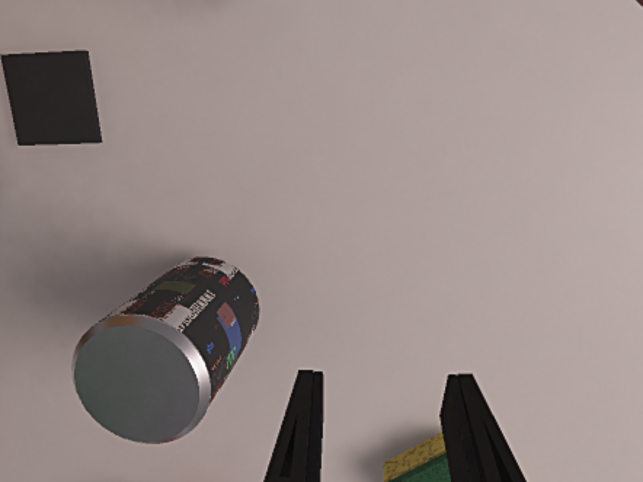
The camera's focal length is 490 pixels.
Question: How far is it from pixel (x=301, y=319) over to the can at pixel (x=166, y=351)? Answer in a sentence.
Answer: The straight-line distance between pixel (x=301, y=319) and the can at pixel (x=166, y=351) is 12.4 centimetres.

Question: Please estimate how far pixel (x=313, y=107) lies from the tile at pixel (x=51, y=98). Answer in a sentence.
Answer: The segment joining pixel (x=313, y=107) and the tile at pixel (x=51, y=98) has a length of 17.2 centimetres.

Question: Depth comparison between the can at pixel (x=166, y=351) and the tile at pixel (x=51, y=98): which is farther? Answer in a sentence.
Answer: In this photo, of the can at pixel (x=166, y=351) and the tile at pixel (x=51, y=98), the more distant one is the tile.

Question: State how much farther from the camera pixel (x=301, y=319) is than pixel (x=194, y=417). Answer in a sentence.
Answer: Behind pixel (x=194, y=417), at a greater camera distance, sits pixel (x=301, y=319), by 9.9 centimetres.

